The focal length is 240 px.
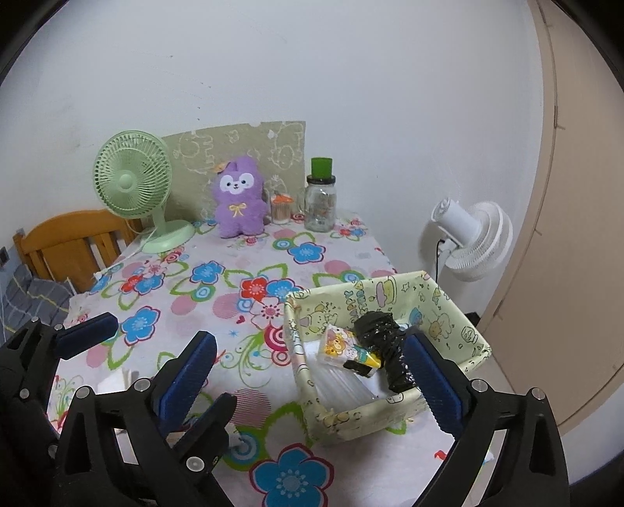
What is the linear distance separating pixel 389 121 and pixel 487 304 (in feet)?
3.967

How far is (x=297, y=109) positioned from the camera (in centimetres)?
56.0

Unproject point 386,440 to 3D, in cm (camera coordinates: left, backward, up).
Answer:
(-8.6, -20.9, -19.6)

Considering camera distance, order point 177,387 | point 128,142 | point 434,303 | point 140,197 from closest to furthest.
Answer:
point 177,387 → point 434,303 → point 128,142 → point 140,197

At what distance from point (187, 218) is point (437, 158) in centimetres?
85.5

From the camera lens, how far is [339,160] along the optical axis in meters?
0.660

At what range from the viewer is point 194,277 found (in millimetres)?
457

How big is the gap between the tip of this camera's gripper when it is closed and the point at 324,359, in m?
0.155

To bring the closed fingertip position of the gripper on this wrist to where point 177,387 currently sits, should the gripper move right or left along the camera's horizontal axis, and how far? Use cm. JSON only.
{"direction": "left", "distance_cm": 4.9}

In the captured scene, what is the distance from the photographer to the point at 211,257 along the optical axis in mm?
518

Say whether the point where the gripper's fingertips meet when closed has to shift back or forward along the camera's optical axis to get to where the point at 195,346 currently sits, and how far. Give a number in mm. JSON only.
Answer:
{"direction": "back", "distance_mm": 36}

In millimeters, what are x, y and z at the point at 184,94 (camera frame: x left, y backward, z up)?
(353, -476, 487)

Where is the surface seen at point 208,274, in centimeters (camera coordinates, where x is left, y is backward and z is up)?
(20.9, -46.5, -1.5)

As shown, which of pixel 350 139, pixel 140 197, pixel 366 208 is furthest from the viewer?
pixel 366 208

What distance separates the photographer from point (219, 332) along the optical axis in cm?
34.4

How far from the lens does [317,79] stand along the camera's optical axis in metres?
0.512

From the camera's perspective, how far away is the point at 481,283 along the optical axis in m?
1.053

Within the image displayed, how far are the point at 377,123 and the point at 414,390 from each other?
0.691 metres

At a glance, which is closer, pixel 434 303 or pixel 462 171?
pixel 434 303

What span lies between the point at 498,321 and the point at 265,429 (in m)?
1.356

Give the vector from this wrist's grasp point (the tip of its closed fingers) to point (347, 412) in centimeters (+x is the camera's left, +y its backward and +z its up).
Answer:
(-2.8, -2.9, -7.4)

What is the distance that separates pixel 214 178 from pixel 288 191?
0.752 ft

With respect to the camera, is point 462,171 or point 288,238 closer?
point 288,238

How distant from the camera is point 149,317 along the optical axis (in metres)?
0.356

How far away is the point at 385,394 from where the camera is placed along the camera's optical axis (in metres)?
0.254

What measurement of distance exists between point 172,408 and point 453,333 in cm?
28.7

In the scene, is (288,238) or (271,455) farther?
(288,238)
